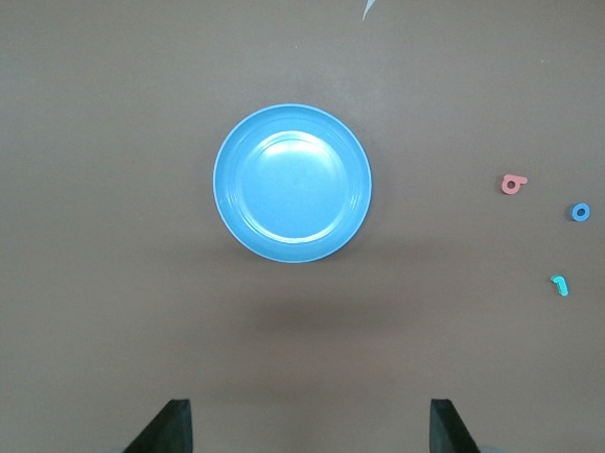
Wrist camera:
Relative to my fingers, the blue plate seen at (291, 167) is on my left.
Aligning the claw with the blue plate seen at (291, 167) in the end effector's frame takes 2.0 inches to the left and 5.6 inches up.
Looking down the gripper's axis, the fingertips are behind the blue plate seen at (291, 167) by 14.5 inches.
